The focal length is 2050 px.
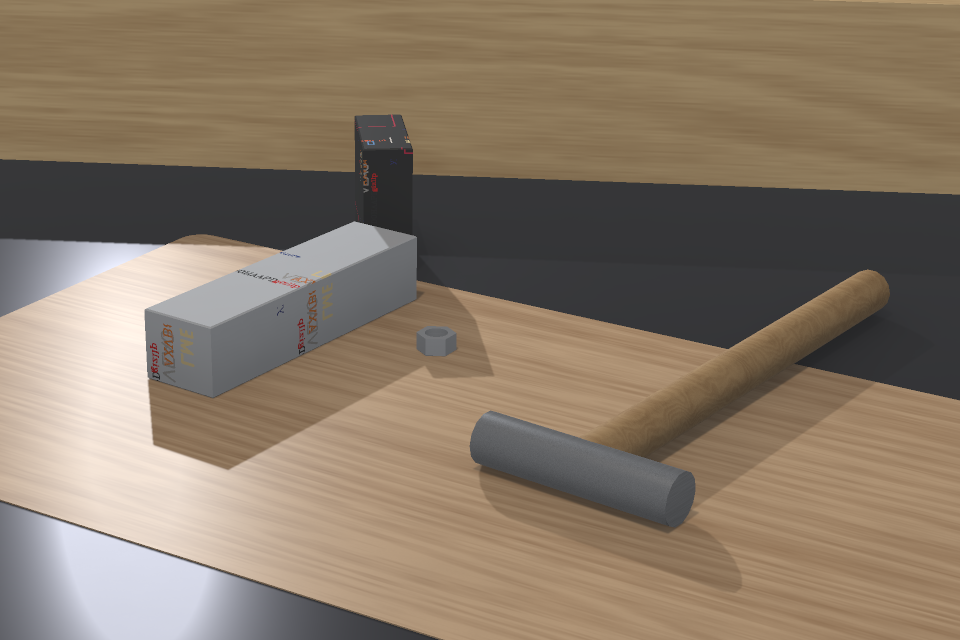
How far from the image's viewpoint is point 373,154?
1.22m

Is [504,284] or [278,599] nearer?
[278,599]

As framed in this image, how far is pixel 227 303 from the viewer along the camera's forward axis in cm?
108.4

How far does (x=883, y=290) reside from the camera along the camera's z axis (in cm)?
118.1

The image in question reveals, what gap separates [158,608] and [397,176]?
42.5 cm

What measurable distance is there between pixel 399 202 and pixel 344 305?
10.8 centimetres

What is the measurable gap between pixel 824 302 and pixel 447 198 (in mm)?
337

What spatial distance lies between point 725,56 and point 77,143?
0.47 metres

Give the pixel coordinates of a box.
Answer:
(279, 308)

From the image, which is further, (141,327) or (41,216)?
(41,216)

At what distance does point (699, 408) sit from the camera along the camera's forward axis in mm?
1024

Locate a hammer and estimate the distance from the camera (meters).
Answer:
(669, 414), 1.005 meters

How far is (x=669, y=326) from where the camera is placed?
1.17m

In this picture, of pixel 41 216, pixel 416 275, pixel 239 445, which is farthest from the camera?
pixel 41 216

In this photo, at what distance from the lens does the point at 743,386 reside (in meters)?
1.06

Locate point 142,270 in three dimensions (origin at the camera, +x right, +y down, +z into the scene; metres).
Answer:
(-0.206, -0.030, 1.246)

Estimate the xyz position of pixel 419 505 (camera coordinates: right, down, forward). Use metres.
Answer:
(-0.028, 0.087, 0.954)

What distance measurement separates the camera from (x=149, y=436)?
1.02 metres

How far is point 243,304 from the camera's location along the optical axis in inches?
42.63
